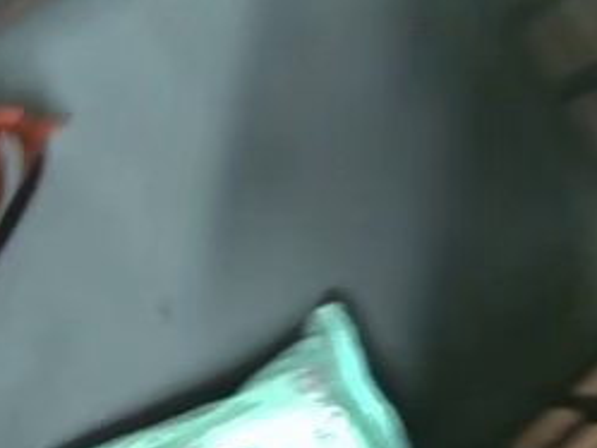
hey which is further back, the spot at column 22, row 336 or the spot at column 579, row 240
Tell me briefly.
That would be the spot at column 579, row 240.
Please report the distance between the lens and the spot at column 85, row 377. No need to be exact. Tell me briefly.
The depth is 275 mm.
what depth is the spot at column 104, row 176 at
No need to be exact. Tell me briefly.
That's 283 mm.
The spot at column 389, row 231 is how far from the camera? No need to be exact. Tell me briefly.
That's 308 mm.
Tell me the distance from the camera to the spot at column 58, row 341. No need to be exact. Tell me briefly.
It's roughly 275 mm from the lens.
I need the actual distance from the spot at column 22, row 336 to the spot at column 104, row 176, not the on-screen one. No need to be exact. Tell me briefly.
Somewhere around 65 mm.
